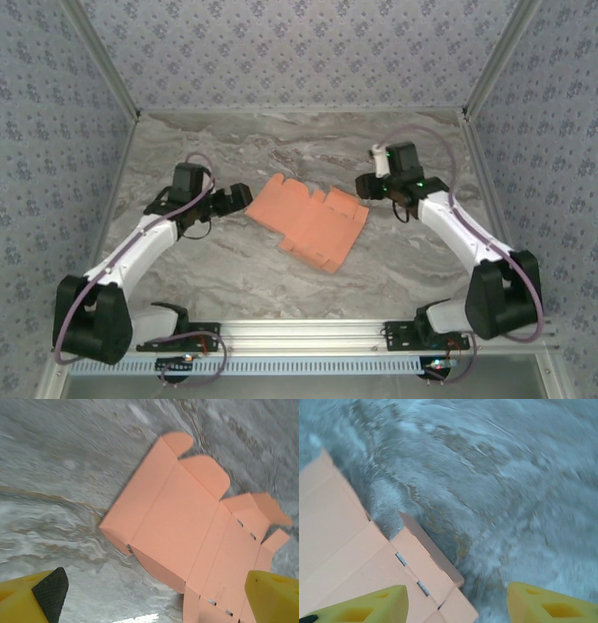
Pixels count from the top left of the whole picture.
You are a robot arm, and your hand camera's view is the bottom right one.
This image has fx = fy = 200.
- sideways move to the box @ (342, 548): left by 148 mm
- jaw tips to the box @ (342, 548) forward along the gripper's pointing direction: 149 mm
